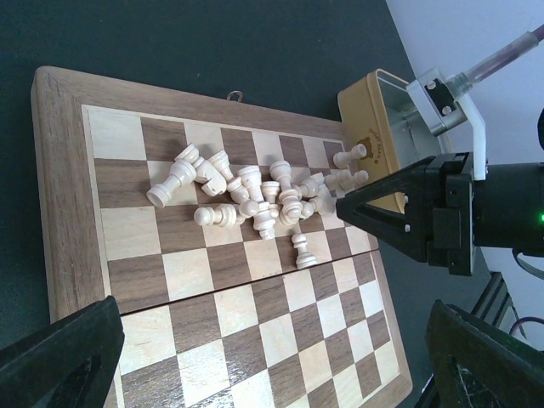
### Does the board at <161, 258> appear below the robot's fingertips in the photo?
No.

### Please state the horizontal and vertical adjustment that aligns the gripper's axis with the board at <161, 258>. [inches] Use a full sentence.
To line the gripper up with the board at <161, 258> in its own frame, it should move 2.7 in to the left and 1.7 in down.

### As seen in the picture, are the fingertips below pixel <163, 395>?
No.

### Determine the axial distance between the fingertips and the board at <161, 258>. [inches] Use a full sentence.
Along the tool axis, the board at <161, 258> sits beyond the tool tip by 3.6 in.

